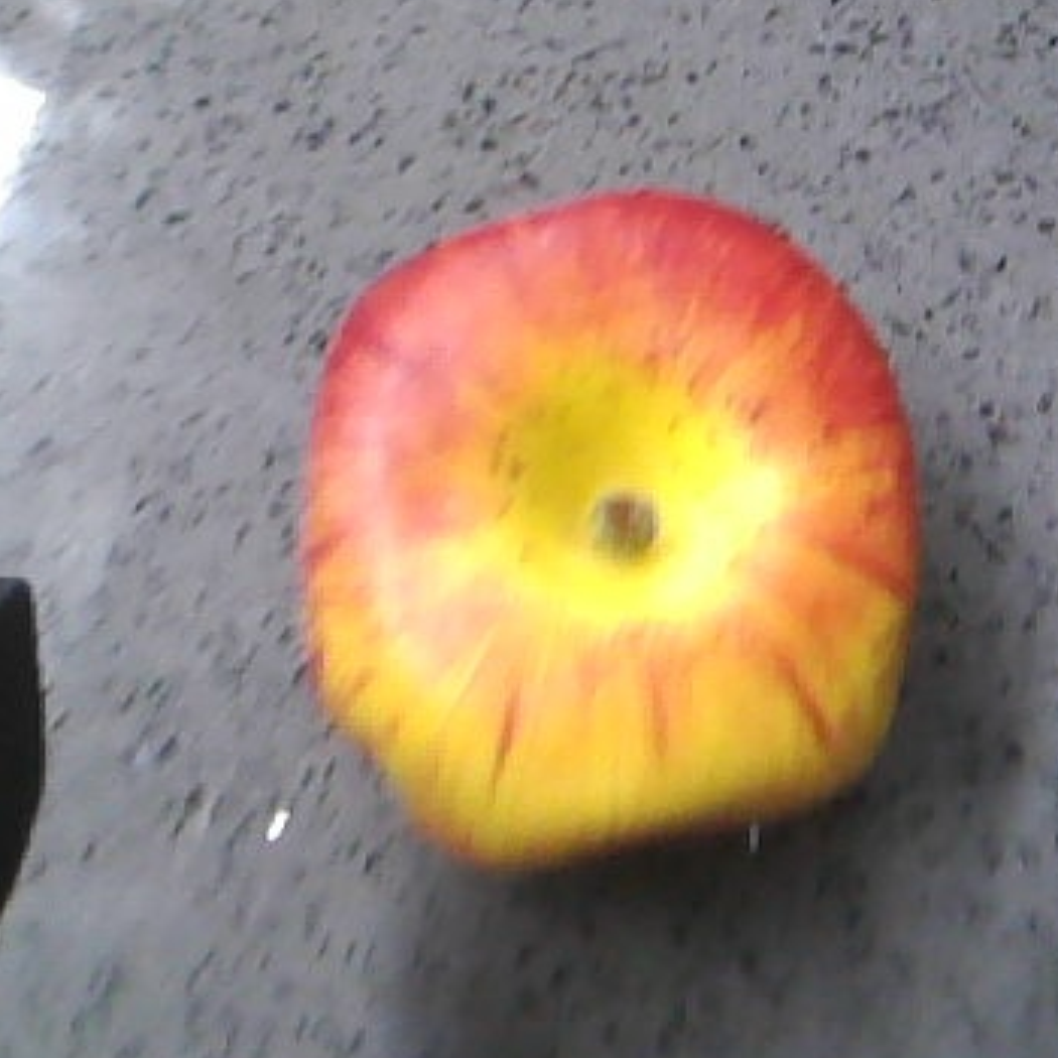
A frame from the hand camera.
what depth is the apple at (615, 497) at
14.6 centimeters
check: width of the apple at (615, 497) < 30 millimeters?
no
